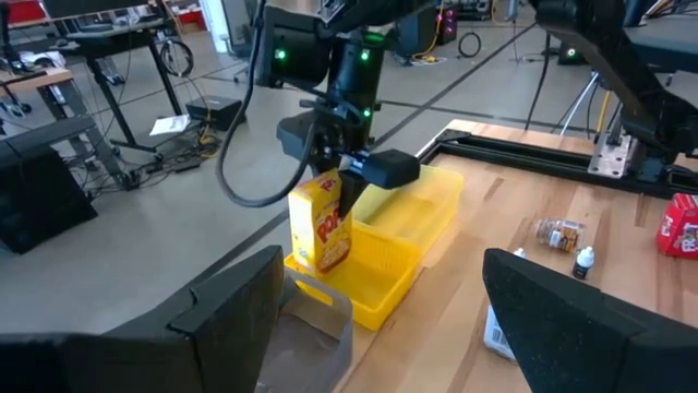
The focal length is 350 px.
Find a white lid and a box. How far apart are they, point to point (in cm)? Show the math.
White lid: at (585, 258), depth ≈ 44.0 cm
Box: at (677, 234), depth ≈ 45.4 cm
Gap across the image ≈ 13.3 cm
Depth gap = 45.4 - 44.0 = 1.4 cm
Straight-line distance = sqrt(gap across the image^2 + depth gap^2) = sqrt(13.3^2 + 1.4^2) = 13.4 cm
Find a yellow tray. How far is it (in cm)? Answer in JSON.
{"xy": [372, 277], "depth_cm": 49.6}
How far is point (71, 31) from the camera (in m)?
2.505
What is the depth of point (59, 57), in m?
2.384
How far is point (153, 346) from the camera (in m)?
0.048
